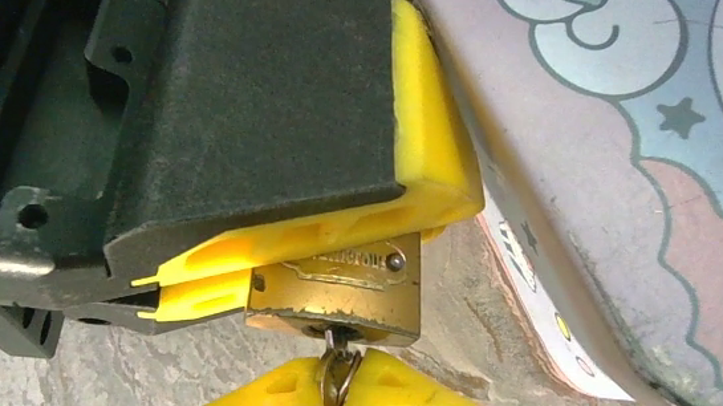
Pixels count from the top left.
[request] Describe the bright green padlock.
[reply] The padlock is brass-gold, not green.
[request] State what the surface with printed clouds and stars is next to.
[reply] It is next to the black and yellow gripper, on its right.
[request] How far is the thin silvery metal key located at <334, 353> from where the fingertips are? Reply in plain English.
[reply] From the fingertips, the distance to the thin silvery metal key located at <334, 353> comes to 9 mm.
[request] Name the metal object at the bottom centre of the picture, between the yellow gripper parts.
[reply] It is a worn, gold-coloured padlock with a metal ring hanging at its lower end.
